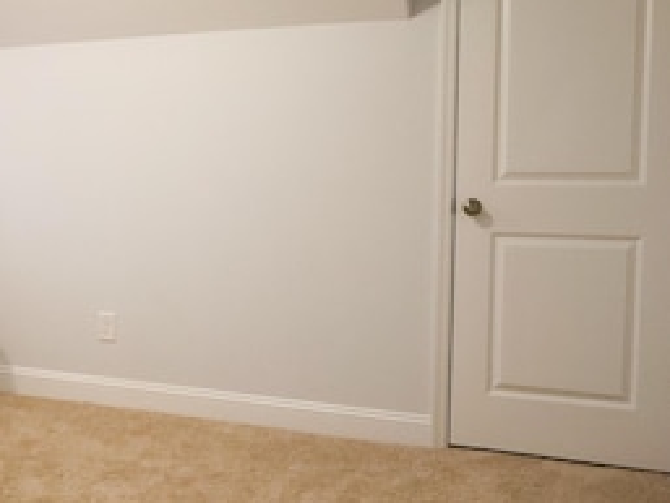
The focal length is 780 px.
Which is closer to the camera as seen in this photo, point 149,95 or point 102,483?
point 102,483

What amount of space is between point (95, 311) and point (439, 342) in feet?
4.62

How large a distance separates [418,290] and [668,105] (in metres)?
0.97

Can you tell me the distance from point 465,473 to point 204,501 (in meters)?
0.87

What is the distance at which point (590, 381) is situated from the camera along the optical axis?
275 cm

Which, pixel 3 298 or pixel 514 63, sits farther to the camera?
pixel 3 298

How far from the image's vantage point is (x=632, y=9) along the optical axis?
103 inches

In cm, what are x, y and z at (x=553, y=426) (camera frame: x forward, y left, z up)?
(279, -70, -58)

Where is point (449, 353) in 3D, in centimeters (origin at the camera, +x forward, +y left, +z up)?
(284, -37, -35)

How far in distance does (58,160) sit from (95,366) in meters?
0.89

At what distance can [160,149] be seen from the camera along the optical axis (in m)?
3.04

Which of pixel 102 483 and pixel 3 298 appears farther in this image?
pixel 3 298

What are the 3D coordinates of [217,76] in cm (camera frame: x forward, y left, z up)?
(295, 46, 67)

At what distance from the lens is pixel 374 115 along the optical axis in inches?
111

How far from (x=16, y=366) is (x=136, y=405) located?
2.05ft

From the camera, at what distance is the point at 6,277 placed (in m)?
3.28

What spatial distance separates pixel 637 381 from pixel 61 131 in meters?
2.34

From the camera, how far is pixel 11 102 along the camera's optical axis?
3.20m

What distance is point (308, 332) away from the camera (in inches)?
116

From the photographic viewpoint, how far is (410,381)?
2869mm

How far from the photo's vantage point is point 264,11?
9.27 feet
